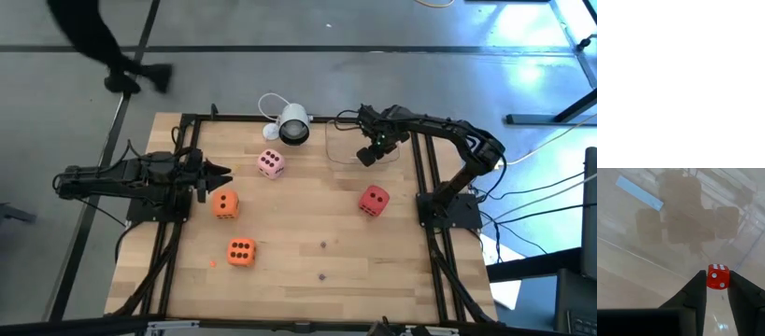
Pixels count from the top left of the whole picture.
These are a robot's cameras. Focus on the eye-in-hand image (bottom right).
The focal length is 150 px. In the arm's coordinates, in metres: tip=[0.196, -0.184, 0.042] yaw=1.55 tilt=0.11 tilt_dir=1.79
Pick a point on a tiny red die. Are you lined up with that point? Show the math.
Tiny red die: pixel (718, 276)
Spot straight below the gripper: (718, 278)
Error right in the image ≈ -0.001 m
Error up in the image ≈ 0.006 m
Image right, in the arm's axes = (cos(yaw), sin(yaw)) = (cos(1.55), sin(1.55)) = (0.021, 1.000)
Image up, in the arm's axes = (-sin(yaw), cos(yaw)) = (-1.000, 0.021)
Move = error right × image right + error up × image up = -0.001 × (0.021, 1.000) + 0.006 × (-1.000, 0.021) = (-0.006, -0.001) m
New position = tip + move = (0.196, -0.184) + (-0.006, -0.001) = (0.190, -0.185) m
Length of the move = √((-0.006)² + (-0.001)²) = 0.006 m
Lined up (within 0.02 m)? 0.006 < 0.02, so yes
